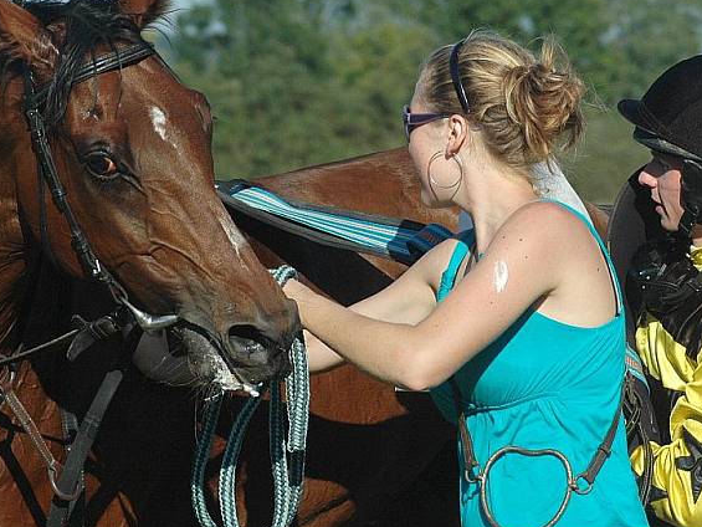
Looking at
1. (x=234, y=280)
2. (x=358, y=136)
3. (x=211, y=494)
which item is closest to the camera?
(x=234, y=280)

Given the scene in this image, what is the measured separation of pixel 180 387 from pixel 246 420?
239 millimetres

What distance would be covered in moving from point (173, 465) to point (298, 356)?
2.42 ft

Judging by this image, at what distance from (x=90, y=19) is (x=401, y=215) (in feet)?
9.52

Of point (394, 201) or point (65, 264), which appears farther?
point (394, 201)

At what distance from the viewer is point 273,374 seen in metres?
5.19

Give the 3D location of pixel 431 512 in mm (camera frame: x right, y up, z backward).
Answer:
(253, -781, -8305)

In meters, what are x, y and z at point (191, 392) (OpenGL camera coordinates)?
(-0.37, -0.30, -6.26)

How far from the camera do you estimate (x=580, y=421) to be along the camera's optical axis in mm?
5251

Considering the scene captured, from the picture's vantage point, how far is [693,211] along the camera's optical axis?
6075 mm

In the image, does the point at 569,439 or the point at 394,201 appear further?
the point at 394,201

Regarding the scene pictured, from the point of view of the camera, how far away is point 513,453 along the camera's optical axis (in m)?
5.25

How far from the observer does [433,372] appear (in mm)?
5094

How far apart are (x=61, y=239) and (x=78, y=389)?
0.78 metres

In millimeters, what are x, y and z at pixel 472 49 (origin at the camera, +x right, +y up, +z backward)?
(252, 444, -5486)

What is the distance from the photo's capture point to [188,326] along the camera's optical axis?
5254 mm

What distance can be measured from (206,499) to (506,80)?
1709 mm

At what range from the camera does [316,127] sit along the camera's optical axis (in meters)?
75.9

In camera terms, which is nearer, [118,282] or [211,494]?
[118,282]

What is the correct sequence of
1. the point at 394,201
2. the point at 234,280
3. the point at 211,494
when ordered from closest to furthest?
1. the point at 234,280
2. the point at 211,494
3. the point at 394,201

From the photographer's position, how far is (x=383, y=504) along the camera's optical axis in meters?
7.75

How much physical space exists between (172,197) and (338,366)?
130cm

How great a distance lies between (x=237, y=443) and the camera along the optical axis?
6.27m
